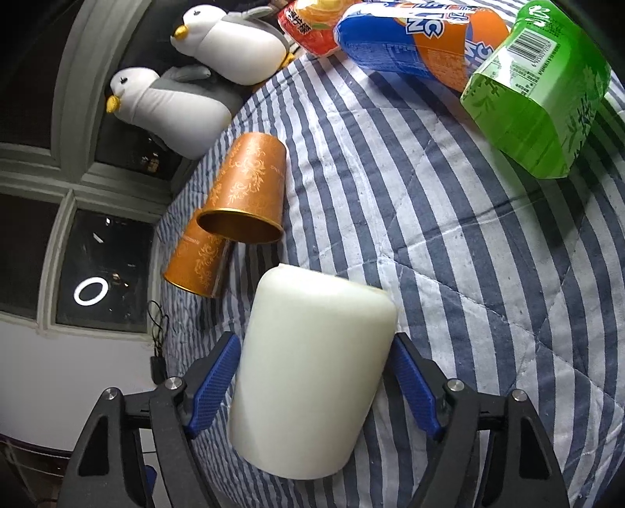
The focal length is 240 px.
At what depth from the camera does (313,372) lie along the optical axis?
0.084 meters

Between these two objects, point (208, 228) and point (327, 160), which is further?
point (208, 228)

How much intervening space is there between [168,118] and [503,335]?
50.7 cm

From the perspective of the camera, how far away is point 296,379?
0.275 ft

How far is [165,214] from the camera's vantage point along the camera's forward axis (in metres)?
0.520

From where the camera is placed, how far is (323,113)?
19.0 cm

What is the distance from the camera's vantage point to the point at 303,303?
87mm

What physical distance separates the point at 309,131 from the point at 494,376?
0.763 feet

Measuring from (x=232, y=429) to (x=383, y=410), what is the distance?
0.274ft

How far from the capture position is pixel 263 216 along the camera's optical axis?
0.164 meters

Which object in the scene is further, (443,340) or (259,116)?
(259,116)

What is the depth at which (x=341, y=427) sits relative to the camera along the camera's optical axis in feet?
0.283

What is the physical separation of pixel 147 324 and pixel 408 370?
0.724 metres

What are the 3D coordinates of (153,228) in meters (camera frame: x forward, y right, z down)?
(0.669, -0.535, -0.142)

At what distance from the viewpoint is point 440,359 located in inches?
4.10

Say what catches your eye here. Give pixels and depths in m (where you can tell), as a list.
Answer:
- blue-orange bottle (421, 42)
- green bottle (535, 102)
- white cup (312, 374): 0.084 m

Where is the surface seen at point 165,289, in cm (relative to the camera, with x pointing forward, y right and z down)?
(47.9, -34.2, 4.3)

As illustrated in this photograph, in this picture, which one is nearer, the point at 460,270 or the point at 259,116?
the point at 460,270
